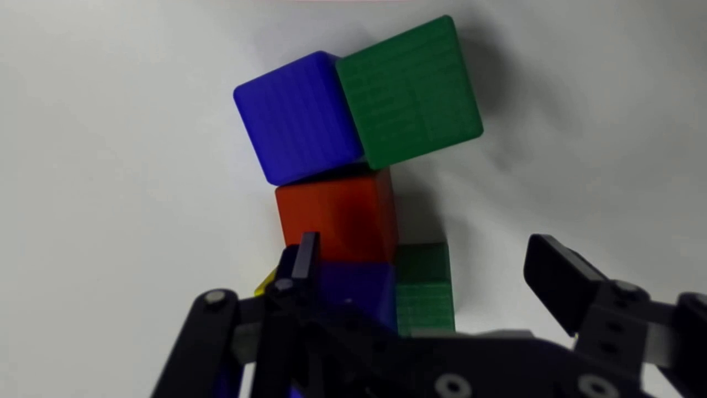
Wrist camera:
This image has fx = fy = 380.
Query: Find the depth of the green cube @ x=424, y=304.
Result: Maybe 18.0 cm.
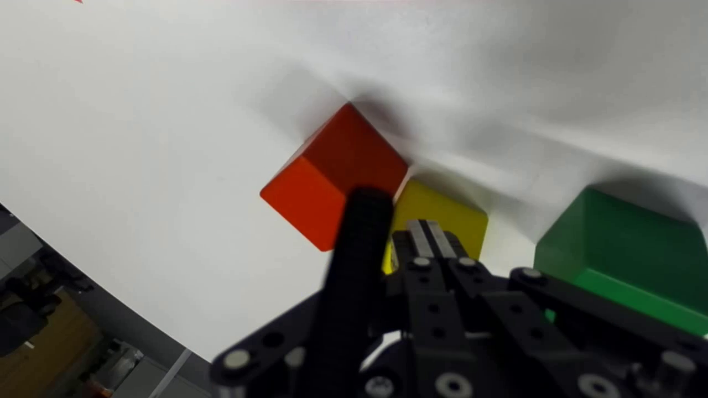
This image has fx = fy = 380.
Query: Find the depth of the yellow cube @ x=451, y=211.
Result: Maybe 21.0 cm.
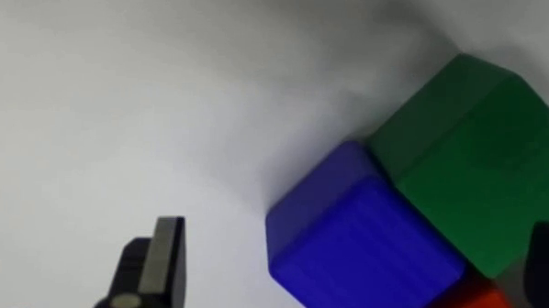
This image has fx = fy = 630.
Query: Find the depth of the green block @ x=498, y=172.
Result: Maybe 20.3 cm.
